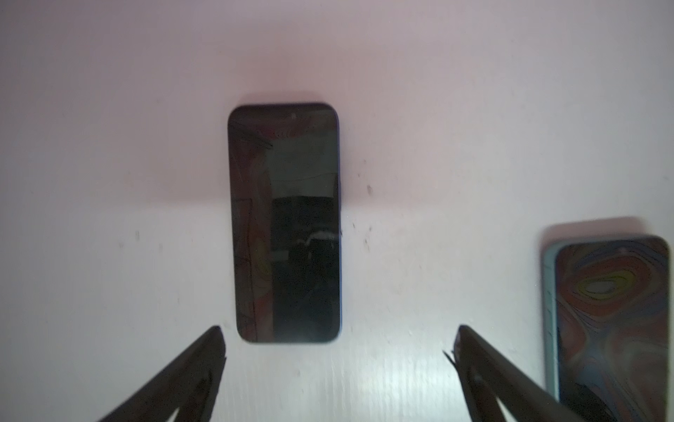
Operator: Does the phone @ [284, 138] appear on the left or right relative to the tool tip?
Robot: Left.
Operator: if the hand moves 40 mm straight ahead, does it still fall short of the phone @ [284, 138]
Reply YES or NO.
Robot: YES
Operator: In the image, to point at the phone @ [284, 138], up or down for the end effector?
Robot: Up.
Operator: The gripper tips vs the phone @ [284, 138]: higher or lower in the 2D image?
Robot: Lower.
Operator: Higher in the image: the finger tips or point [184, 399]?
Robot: The finger tips.
